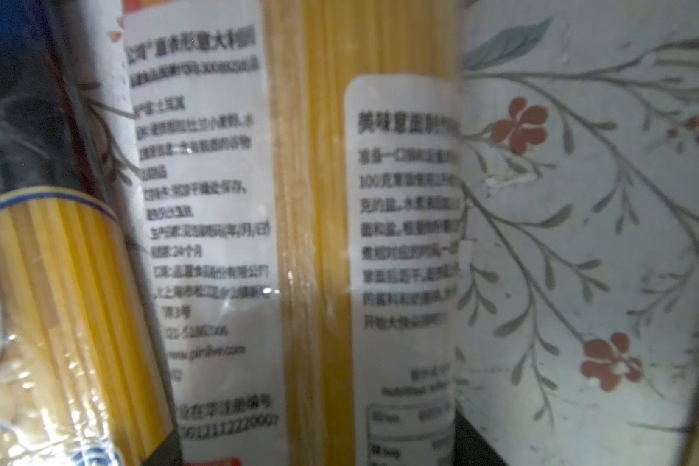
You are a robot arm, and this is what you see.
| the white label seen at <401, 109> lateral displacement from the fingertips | 17 millimeters to the right |
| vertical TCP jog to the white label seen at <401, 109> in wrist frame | 84 millimeters up |
